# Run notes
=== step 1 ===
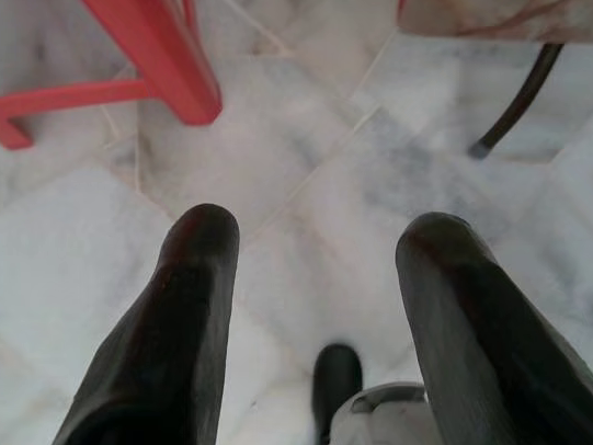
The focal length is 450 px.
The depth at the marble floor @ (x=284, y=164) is 66.9 cm.
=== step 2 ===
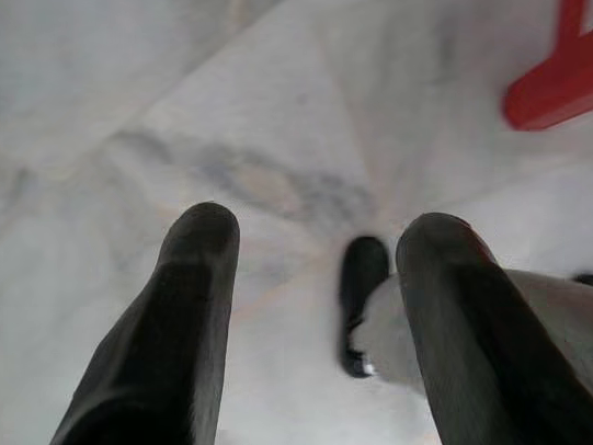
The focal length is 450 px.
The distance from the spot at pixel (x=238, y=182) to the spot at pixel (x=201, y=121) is 10.6 cm.
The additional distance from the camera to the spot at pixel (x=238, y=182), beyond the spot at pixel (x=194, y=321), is 58.1 cm.
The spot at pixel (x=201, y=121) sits 64.5 cm from the camera.
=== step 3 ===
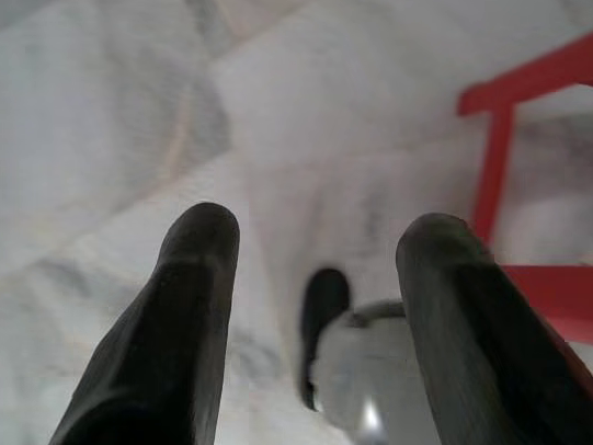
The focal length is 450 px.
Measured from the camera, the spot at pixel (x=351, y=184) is 65.7 cm away.
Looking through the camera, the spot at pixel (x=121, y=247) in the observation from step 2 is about 65.1 cm away.
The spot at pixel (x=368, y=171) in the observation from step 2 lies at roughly 63.7 cm from the camera.
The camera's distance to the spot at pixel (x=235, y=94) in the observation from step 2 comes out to 64.2 cm.
